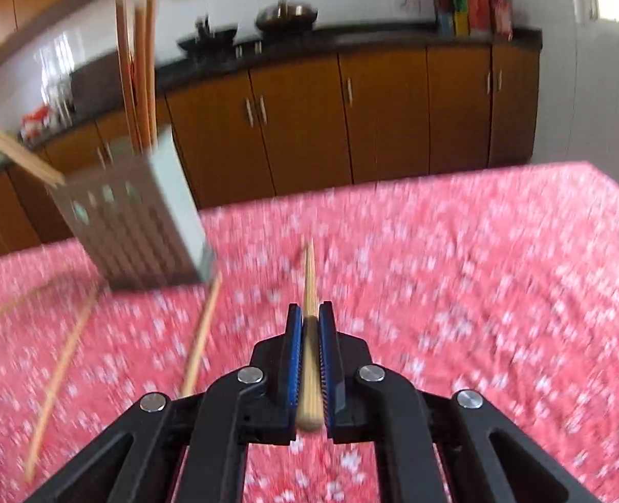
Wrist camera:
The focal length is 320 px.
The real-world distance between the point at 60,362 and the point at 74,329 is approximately 4.8 centimeters.
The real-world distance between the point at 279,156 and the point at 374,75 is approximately 56.9 centimeters.
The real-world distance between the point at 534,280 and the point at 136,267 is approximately 38.7 centimeters.
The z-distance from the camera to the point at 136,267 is 28.8 centimeters.
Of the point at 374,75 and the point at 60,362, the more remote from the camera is the point at 374,75.
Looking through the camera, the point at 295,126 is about 131.7 centimeters away.
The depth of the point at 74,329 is 27.0 centimeters.
